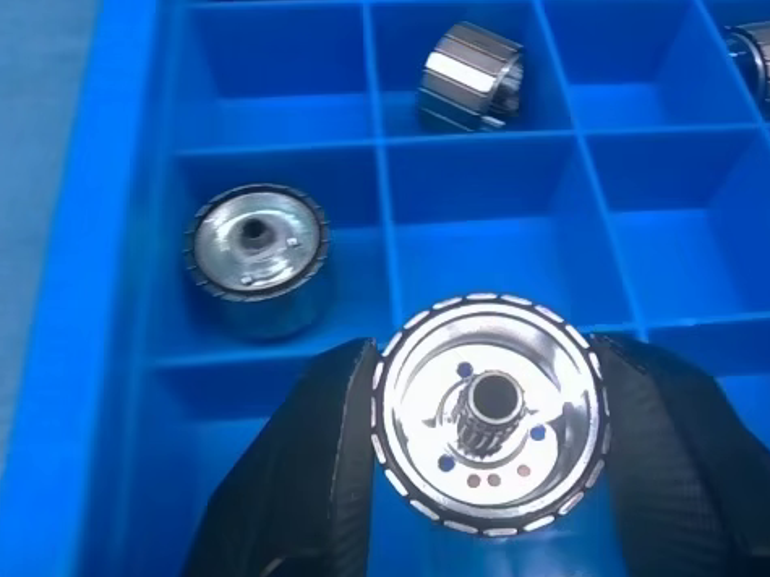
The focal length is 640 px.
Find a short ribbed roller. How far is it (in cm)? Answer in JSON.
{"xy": [474, 67], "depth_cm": 19.1}
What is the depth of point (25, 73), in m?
0.230
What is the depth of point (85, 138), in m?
0.126
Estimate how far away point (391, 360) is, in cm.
10.2
